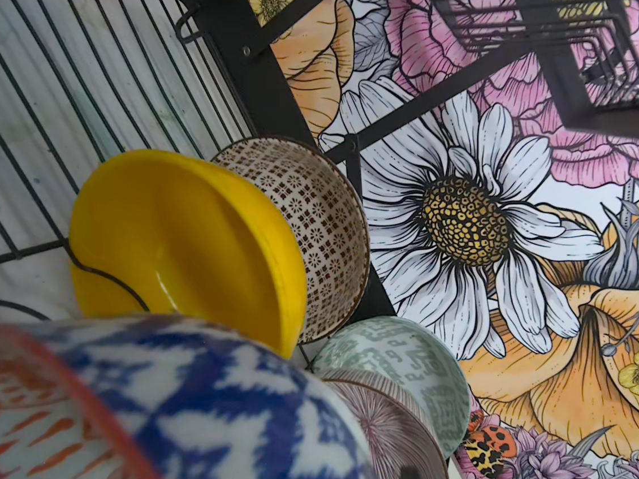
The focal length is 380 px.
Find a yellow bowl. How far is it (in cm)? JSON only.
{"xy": [176, 224], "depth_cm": 18.0}
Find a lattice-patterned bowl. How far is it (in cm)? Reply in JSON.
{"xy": [303, 184], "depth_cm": 20.5}
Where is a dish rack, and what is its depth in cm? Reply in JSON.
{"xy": [9, 43], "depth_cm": 19.3}
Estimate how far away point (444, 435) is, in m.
0.285
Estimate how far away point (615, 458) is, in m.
0.462
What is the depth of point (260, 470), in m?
0.051
